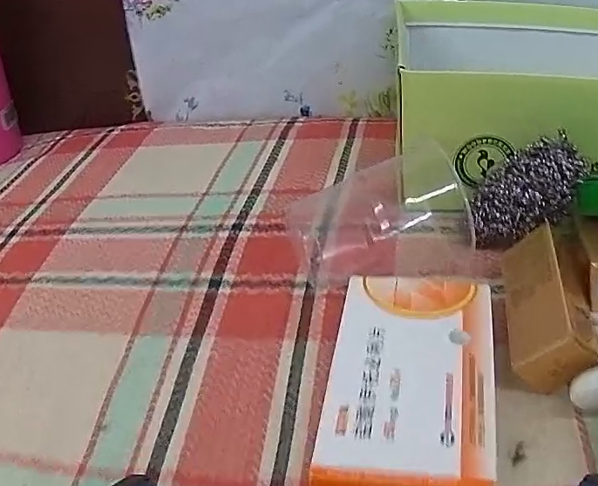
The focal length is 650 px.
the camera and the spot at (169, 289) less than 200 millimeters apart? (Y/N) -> N
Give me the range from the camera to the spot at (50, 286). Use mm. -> ~350 millimeters
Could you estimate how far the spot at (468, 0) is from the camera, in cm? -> ~45.9 centimeters
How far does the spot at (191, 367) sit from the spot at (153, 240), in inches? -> ~4.4 inches
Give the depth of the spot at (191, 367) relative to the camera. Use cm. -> ~28.9 centimeters
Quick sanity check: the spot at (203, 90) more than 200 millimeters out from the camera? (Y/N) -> Y
